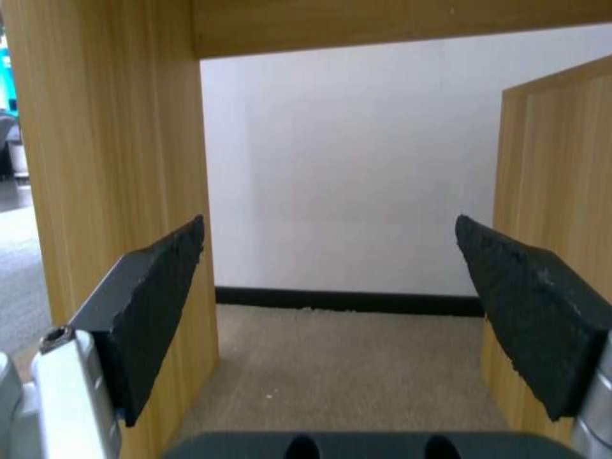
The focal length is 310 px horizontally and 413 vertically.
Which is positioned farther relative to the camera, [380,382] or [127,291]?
[380,382]

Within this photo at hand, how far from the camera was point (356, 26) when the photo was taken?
58.7 centimetres

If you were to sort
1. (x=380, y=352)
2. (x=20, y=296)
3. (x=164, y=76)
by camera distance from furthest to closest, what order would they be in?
(x=20, y=296), (x=380, y=352), (x=164, y=76)

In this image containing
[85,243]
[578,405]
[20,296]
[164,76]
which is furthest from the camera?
[20,296]

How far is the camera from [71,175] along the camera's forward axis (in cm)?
38.0

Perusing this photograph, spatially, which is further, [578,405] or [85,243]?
[85,243]

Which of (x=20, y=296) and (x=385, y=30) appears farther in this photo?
(x=20, y=296)

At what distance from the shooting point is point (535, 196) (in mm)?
471

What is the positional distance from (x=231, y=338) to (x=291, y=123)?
486mm

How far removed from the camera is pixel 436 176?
0.85 metres

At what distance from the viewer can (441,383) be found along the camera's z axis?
65.1cm

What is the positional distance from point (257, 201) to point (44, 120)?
63.6cm

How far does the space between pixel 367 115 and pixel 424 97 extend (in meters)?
0.15

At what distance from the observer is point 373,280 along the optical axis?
0.93 m

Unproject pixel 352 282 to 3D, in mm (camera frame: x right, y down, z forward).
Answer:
(143, 119, 946)

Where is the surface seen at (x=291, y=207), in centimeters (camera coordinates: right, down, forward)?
(-4.1, -5.2, 94.8)

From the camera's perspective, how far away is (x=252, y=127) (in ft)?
3.06

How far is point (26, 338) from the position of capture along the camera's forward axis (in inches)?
33.30

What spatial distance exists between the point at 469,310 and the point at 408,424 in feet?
1.42

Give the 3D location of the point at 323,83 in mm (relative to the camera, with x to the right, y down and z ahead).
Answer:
(52, -310, 873)

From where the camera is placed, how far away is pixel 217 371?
0.72m

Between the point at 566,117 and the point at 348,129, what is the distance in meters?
0.54

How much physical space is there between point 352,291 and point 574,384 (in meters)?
0.89
